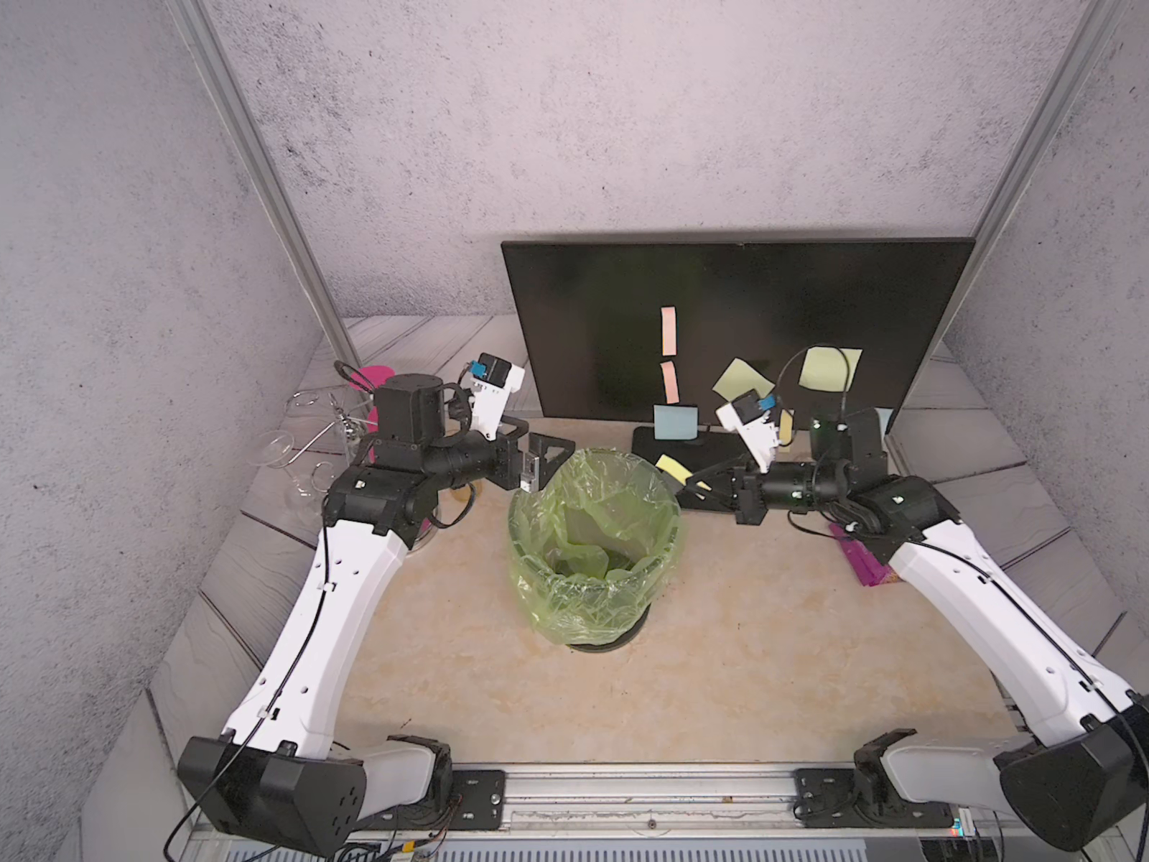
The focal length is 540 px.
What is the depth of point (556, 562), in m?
0.92
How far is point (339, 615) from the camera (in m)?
0.43
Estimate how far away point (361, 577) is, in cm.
44.9
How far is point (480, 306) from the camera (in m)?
1.06
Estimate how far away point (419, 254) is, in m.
0.98
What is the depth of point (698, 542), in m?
1.02
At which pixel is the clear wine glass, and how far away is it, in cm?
(276, 447), 80.3 cm
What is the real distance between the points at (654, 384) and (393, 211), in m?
0.53
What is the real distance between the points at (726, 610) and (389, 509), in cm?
64.1
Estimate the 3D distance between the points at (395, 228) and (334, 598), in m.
0.73
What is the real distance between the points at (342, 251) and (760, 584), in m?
0.95
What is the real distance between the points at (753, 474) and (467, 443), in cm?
31.8
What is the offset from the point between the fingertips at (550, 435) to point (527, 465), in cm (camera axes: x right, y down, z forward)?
-1.7, 3.7, -8.7
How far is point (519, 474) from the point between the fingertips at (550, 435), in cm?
9.7
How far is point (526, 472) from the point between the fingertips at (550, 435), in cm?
9.7
